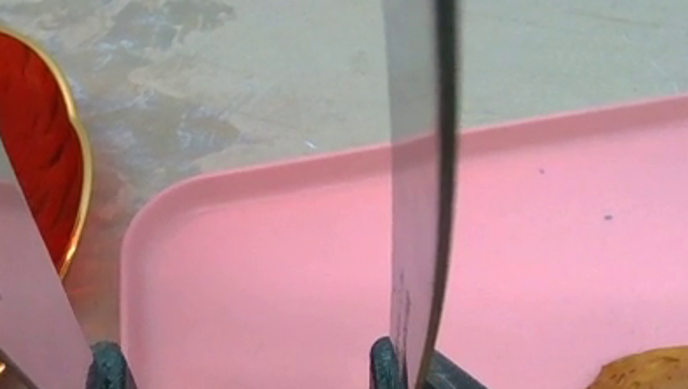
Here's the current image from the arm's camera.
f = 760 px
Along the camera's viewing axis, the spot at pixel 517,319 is 25.5 centimeters out.
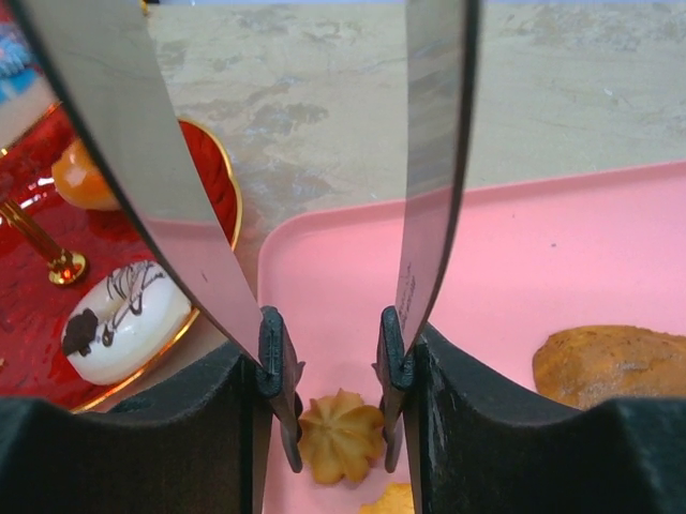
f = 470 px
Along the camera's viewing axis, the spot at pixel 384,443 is 21.4 centimeters out.
